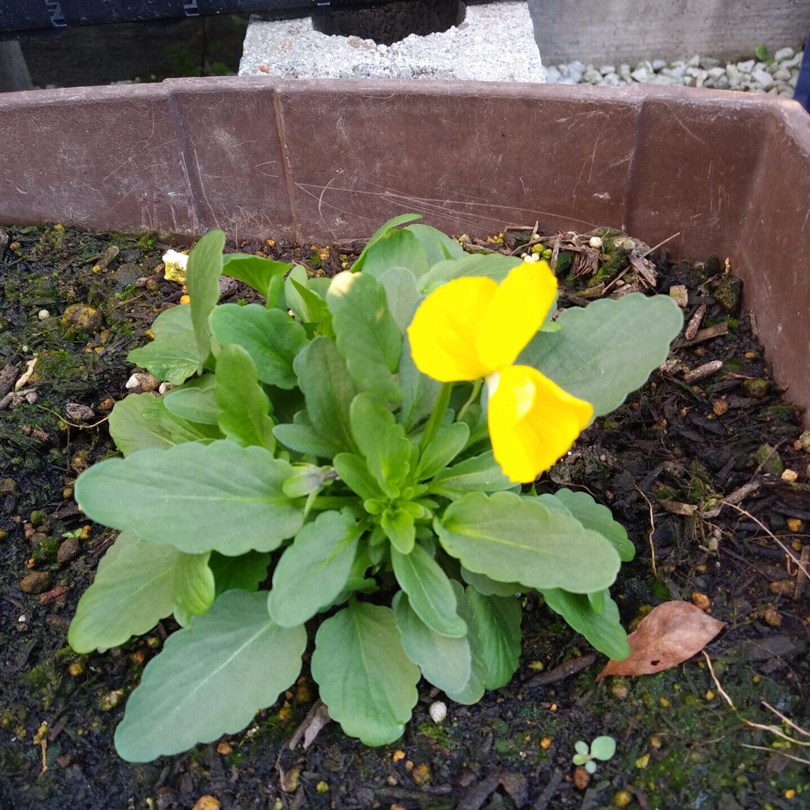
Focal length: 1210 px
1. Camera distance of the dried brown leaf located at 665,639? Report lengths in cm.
roughly 35.1 centimetres
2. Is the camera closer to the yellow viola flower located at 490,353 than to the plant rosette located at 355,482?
yes
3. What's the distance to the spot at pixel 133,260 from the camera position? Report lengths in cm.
roughly 49.3 centimetres
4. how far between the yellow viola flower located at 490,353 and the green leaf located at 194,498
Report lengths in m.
roughly 0.090 metres
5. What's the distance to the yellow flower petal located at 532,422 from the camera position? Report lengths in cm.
roughly 27.7 centimetres
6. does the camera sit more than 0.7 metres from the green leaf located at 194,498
no
